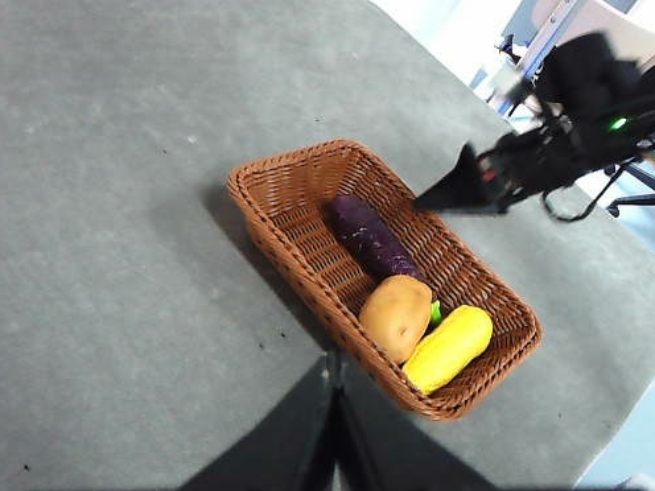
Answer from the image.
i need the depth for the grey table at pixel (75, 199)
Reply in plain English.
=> The range from the camera to the grey table at pixel (75, 199) is 534mm.
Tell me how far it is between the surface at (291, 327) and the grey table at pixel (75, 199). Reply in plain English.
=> A string stretched from the surface at (291, 327) to the grey table at pixel (75, 199) would measure 221mm.
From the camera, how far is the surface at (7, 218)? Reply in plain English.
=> The z-distance from the camera to the surface at (7, 218) is 493mm.
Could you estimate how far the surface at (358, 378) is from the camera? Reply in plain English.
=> The distance from the camera to the surface at (358, 378) is 116mm.
